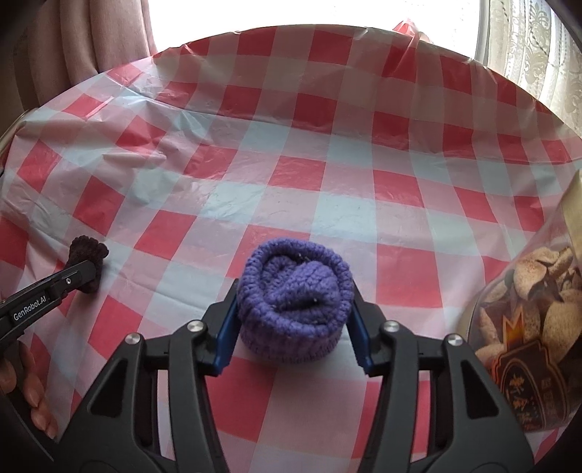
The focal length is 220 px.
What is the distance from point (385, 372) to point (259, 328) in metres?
0.052

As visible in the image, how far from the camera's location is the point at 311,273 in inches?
3.54

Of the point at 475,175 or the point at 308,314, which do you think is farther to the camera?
the point at 475,175

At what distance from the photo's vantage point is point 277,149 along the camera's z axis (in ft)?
0.885

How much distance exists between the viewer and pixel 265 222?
0.198 meters

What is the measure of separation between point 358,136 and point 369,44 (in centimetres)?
14.4

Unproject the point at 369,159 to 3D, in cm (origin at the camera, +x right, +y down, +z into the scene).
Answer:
(9.3, -8.4, 26.0)

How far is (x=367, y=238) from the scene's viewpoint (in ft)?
0.597

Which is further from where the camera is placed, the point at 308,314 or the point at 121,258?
the point at 121,258

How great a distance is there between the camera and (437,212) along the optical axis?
19.9 centimetres

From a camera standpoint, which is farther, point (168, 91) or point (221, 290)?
point (168, 91)

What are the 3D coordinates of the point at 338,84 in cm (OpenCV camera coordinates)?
(6.0, -19.5, 26.0)

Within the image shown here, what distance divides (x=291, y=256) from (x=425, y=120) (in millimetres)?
293

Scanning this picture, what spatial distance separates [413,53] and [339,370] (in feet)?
1.214

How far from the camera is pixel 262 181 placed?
0.776 ft

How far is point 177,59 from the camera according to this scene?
0.867ft

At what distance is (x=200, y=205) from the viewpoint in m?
0.216
